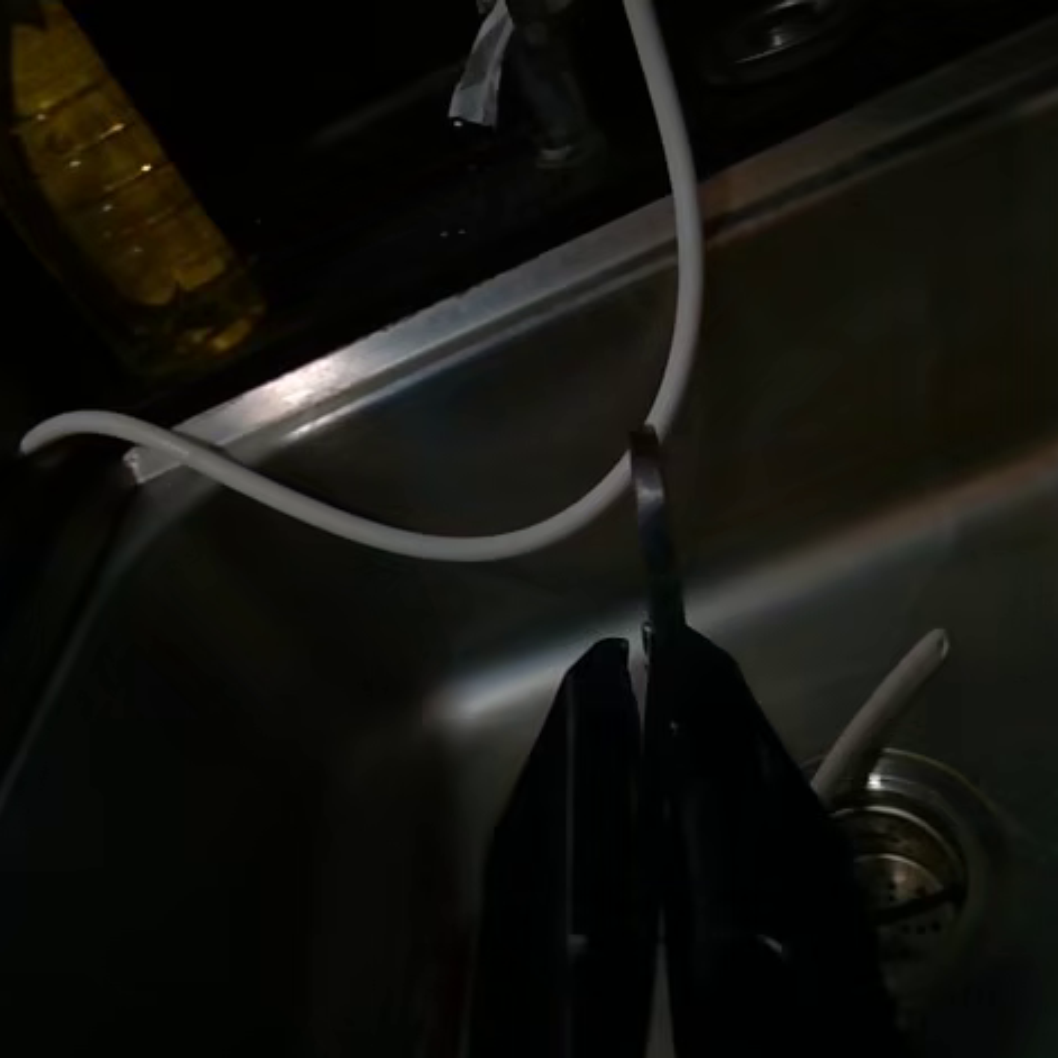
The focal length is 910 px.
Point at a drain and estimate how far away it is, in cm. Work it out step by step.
Location: (922, 832)
Edges: (894, 751), (963, 972)
Apparent size = √((963 - 894)² + (972 - 751)²) = 232 px
True size ≈ 8.4 cm
Distance = focal length × true size / apparent size = 910 × 8.4 / 232 = 32.9 cm
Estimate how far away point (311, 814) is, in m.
0.41
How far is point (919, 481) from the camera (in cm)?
42.6
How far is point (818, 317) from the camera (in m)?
0.39
